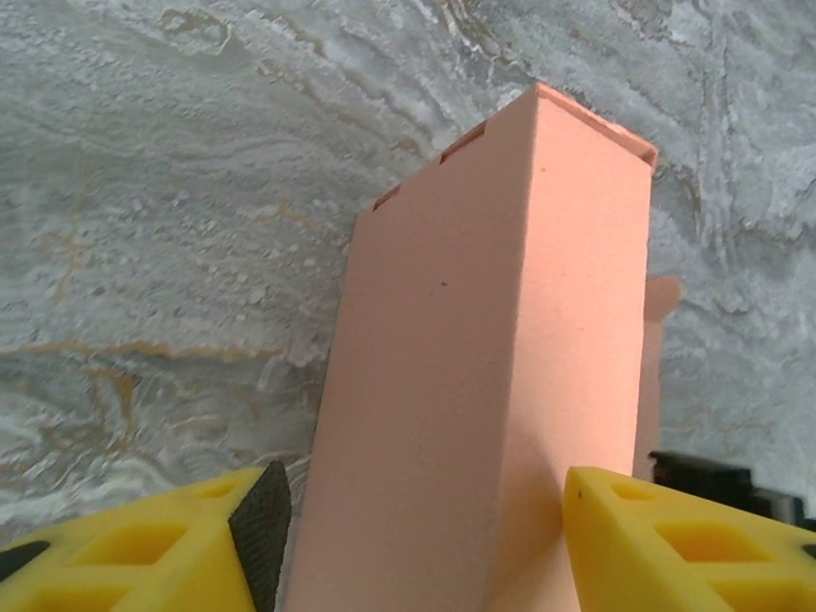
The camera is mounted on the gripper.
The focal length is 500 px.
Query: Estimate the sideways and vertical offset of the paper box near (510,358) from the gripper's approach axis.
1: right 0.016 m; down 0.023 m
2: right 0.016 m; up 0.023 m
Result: 2: right 0.016 m; up 0.023 m
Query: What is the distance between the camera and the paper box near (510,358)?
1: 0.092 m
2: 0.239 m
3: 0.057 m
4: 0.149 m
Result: 1: 0.092 m
